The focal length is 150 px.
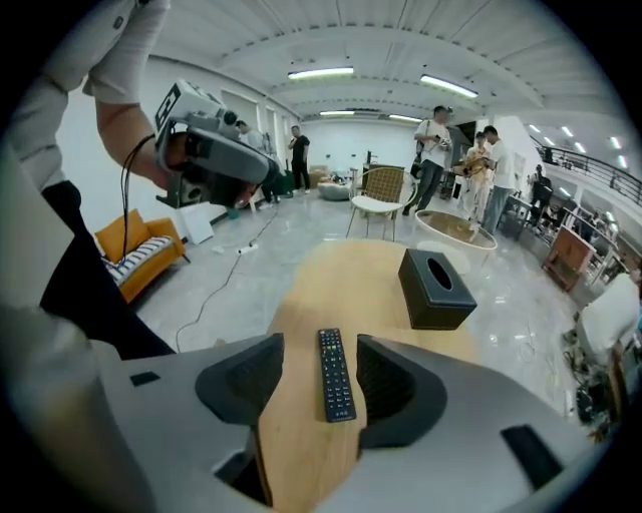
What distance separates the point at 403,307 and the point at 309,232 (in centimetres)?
149.6

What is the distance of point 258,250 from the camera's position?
1.426m

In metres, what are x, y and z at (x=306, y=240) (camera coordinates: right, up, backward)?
(-0.180, 0.187, -1.587)

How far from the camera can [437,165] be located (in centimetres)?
172.0

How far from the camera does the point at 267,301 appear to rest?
0.947 metres

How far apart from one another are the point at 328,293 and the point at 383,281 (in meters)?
0.177

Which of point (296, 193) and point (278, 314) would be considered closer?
point (278, 314)

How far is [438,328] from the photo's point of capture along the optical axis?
28.6 centimetres

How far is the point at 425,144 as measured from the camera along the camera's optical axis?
1.641 meters

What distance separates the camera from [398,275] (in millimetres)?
454

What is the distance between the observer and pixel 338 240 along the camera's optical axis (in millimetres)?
661

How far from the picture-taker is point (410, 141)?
3.655 meters

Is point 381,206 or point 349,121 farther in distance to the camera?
point 349,121

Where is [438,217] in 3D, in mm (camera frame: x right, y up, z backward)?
(950, 334, -1034)

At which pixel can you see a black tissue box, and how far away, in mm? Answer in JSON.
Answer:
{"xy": [437, 292], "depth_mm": 270}

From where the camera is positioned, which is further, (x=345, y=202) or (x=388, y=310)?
(x=345, y=202)

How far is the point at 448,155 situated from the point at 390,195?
187.29 inches

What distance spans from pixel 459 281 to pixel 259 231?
1.899m
